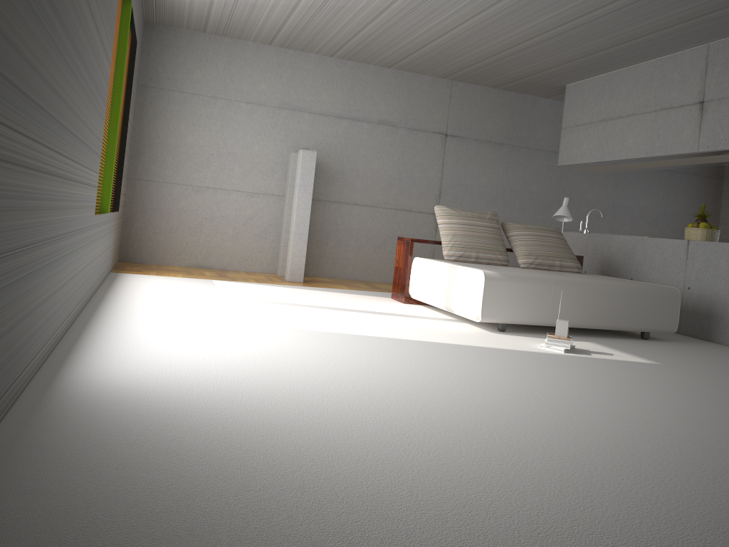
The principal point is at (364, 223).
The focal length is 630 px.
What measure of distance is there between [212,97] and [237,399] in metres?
6.48

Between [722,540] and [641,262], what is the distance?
6.02 m

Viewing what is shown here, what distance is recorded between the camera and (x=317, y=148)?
8.95 m

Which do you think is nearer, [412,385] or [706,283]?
[412,385]

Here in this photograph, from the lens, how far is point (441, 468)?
214 centimetres

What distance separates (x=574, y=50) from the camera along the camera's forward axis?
7523 millimetres

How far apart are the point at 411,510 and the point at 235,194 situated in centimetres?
719

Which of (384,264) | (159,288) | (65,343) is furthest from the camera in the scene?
(384,264)

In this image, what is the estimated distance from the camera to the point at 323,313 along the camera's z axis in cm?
550

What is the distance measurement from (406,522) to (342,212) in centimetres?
746

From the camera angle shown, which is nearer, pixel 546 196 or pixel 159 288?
pixel 159 288

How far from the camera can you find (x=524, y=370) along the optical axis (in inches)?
155

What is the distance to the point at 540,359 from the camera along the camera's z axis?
14.4 feet

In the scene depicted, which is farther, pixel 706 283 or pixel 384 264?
pixel 384 264

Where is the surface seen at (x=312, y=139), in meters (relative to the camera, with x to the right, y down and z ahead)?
(-0.73, -1.18, 8.93)

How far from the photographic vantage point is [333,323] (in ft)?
16.3

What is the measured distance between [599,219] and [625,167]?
6.81ft

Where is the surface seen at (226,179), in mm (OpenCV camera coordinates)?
(-1877, -599, 8574)

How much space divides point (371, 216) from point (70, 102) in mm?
6556

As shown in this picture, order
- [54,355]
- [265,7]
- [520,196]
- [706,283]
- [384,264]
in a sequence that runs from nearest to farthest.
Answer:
[54,355] → [706,283] → [265,7] → [384,264] → [520,196]

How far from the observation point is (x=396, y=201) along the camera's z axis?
30.7 ft

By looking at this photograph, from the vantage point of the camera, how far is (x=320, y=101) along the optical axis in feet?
29.3

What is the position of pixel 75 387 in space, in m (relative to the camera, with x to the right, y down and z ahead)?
(-1.20, 0.68, 2.61)
